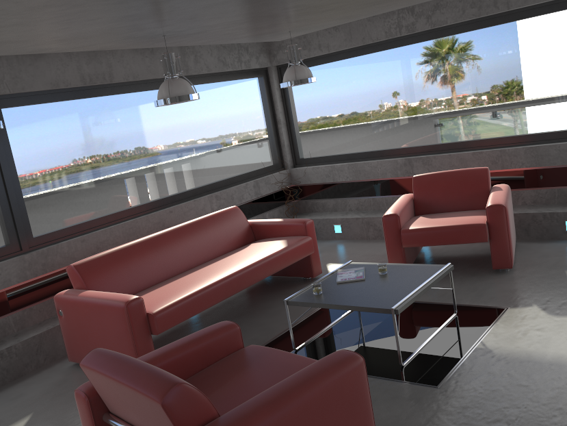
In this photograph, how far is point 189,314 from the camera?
16.3 ft

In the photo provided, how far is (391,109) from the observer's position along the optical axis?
7938 millimetres

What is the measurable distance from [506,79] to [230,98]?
136 inches

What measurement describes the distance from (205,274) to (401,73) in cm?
387

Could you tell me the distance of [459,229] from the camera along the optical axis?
576 cm

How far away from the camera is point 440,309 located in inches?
204

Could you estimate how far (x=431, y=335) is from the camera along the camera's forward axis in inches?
184

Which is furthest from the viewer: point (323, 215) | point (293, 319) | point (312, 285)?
point (323, 215)

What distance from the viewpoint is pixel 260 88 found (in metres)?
8.69

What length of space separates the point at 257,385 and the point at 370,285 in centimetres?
182

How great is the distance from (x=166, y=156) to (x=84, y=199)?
1269 mm

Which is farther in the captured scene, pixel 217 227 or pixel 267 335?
pixel 217 227

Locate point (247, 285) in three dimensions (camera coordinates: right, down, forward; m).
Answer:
(-0.33, 0.67, 5.56)

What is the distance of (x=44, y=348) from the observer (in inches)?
214

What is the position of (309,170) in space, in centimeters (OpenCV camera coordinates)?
(37, -60, 871)

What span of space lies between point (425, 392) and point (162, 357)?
1.67 meters

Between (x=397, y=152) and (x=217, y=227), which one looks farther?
(x=397, y=152)

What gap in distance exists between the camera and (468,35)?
7.14 metres

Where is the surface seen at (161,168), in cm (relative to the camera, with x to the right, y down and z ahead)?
(-145, -53, 719)

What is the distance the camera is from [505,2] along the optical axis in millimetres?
6641

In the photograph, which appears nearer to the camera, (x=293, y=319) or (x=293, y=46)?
(x=293, y=319)

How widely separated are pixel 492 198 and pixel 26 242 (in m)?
4.49

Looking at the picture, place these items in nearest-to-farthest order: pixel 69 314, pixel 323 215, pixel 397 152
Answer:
1. pixel 69 314
2. pixel 397 152
3. pixel 323 215
